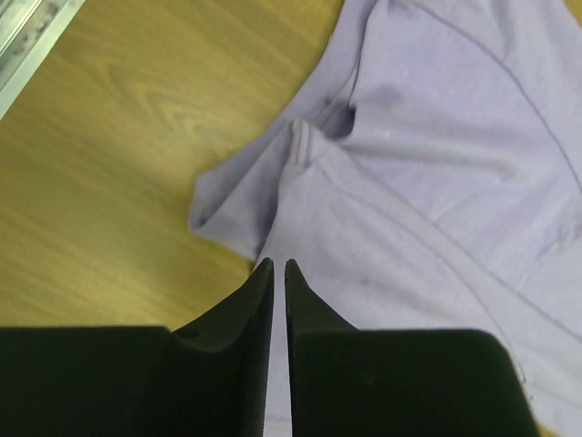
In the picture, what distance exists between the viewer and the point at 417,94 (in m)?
0.215

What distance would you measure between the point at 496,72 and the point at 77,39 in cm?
24.5

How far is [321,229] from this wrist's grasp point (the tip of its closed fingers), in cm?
5.1

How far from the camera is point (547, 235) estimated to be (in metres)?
0.251

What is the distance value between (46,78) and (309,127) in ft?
0.437

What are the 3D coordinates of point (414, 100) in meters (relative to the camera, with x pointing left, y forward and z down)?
(-0.072, 0.212, -0.073)

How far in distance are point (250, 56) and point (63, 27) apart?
9.3 cm

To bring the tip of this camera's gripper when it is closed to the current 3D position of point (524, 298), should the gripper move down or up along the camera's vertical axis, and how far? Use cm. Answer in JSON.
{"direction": "down", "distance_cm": 3.5}

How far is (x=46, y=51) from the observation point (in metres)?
0.175

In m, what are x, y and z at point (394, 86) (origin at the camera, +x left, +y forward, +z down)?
(-0.060, 0.210, -0.081)

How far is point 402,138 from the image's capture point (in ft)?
0.649

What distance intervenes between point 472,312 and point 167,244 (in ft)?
0.652

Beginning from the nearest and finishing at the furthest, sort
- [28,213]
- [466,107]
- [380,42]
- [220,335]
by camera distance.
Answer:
[220,335] → [28,213] → [380,42] → [466,107]

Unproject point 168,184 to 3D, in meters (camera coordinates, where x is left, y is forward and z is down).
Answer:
(0.068, 0.194, -0.021)

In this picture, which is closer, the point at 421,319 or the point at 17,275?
the point at 17,275

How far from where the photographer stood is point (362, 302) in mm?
216

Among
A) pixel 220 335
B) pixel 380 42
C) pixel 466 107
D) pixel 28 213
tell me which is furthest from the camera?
pixel 466 107

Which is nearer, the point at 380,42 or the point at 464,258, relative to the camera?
the point at 380,42

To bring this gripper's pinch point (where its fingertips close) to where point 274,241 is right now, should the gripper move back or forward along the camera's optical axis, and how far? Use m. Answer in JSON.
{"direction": "forward", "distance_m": 0.043}

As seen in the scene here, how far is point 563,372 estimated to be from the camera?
274 mm

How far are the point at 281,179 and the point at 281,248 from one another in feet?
0.127

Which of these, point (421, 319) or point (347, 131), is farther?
point (421, 319)

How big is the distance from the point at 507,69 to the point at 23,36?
282 mm

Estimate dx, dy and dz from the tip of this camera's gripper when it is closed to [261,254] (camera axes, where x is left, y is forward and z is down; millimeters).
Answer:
(12, 51, -1)

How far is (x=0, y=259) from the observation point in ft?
0.592

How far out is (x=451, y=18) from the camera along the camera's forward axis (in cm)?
21.7

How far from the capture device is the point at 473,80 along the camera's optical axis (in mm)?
226
